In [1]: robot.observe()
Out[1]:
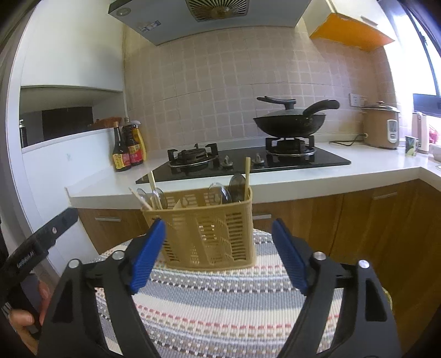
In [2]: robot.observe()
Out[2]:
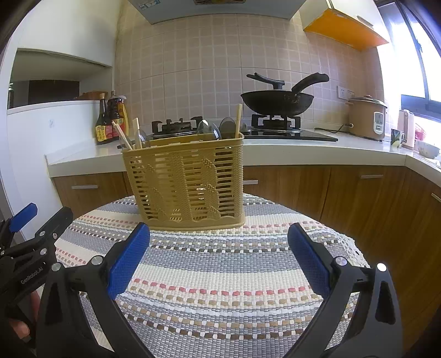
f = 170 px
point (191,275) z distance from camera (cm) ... 18.9
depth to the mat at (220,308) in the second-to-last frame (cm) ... 21.0
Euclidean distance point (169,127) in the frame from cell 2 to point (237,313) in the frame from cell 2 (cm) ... 63.6
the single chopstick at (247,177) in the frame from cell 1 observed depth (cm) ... 27.9
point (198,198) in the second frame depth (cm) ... 25.0
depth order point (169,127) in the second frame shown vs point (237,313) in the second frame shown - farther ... point (169,127) in the second frame shown
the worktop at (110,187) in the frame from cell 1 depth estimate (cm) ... 53.9
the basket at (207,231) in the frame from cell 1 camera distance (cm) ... 25.8
